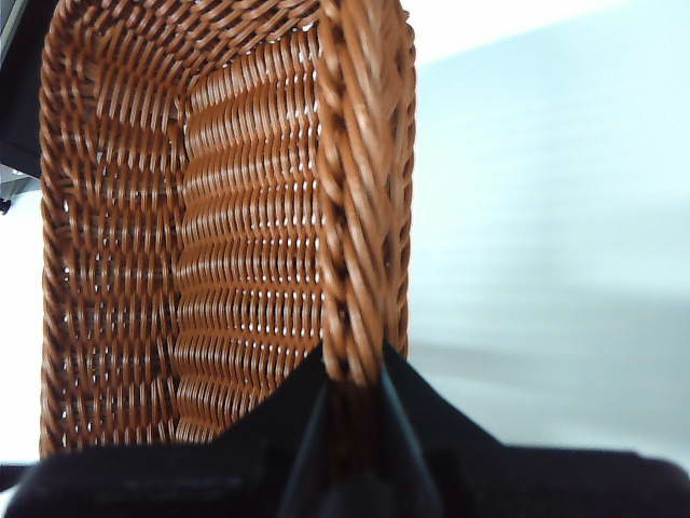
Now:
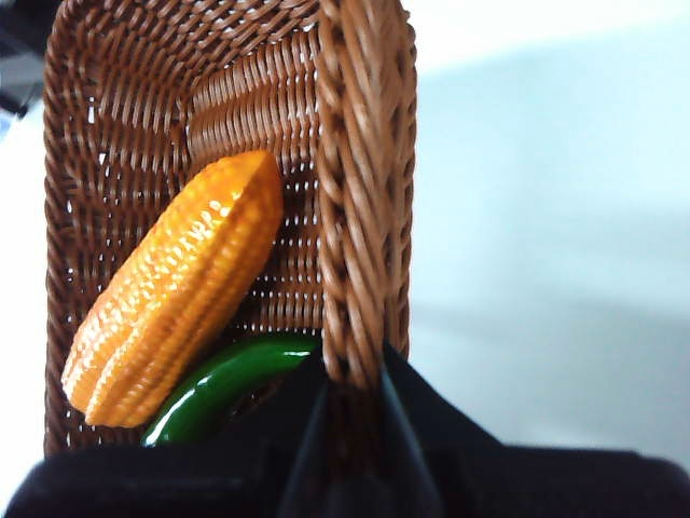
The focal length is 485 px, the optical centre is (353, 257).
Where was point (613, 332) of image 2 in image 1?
[465, 340]
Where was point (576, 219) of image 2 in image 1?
[435, 249]
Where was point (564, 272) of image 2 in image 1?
[429, 294]
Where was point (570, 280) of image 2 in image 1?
[433, 300]
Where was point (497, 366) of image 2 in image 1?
hidden
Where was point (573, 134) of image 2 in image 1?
[431, 179]
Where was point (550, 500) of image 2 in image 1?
on the gripper
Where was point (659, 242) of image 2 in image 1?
[493, 261]
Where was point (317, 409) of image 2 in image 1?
on the gripper
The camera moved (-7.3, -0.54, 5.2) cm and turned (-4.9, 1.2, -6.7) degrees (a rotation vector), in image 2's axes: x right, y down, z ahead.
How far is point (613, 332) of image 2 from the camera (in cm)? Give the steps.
Match in image 1: (465, 340)
Lens distortion: small
Without the rotation = (465, 340) rotated by (4.9, -1.2, 6.7) degrees = (445, 309)
Parallax in x = 445 - 613 = -168 px
Pixels from centre = 445 - 353 = 92 px
Depth = (focal length * move right - pixels from centre * move ahead) / parallax = (485 * (-7.3) - 92 * 5.2) / (-168) = (-3540.5 - 478.4) / (-168) = -4018.9 / (-168) = 23.9 cm
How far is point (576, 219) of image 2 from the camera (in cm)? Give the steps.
Match in image 1: (435, 249)
Lens distortion: small
Without the rotation = (435, 249) rotated by (4.9, -1.2, 6.7) degrees = (428, 217)
Parallax in x = 428 - 576 = -148 px
Pixels from centre = 428 - 353 = 75 px
Depth = (focal length * move right - pixels from centre * move ahead) / parallax = (485 * (-7.3) - 75 * 5.2) / (-148) = (-3540.5 - 390) / (-148) = -3930.5 / (-148) = 26.6 cm
